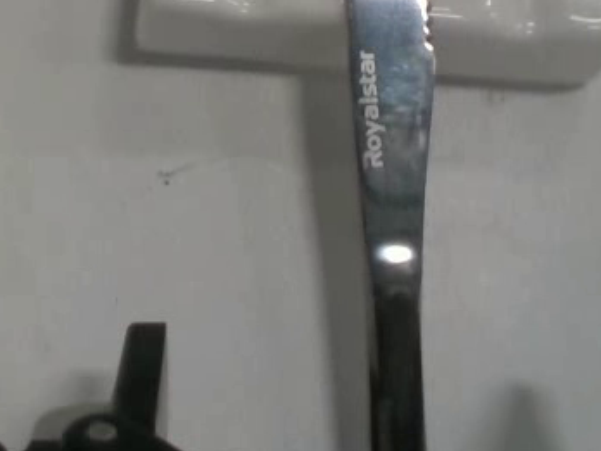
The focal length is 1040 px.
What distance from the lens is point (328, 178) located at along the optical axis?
23.2cm

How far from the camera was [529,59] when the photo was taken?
0.234 m

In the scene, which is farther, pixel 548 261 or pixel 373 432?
pixel 548 261

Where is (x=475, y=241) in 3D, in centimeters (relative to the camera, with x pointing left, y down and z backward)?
(-3.8, 0.3, -23.5)

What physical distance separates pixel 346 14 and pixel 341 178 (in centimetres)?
3.6

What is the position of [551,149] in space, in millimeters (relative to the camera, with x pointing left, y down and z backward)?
(-56, -17, -243)

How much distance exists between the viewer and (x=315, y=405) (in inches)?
8.68

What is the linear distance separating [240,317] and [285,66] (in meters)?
0.058

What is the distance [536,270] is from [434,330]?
2.7cm

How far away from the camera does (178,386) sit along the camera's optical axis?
216mm

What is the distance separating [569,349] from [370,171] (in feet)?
0.192

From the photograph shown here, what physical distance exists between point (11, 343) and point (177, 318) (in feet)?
0.113

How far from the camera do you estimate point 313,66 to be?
0.234 metres

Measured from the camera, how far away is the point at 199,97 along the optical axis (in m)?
0.230

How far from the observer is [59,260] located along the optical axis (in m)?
0.217

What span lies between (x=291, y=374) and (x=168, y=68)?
7.2 centimetres

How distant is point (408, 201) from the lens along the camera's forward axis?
0.722ft

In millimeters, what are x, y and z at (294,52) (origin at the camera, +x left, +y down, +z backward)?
(1, -38, -229)

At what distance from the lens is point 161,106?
22.8 centimetres

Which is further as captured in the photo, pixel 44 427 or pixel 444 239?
pixel 444 239
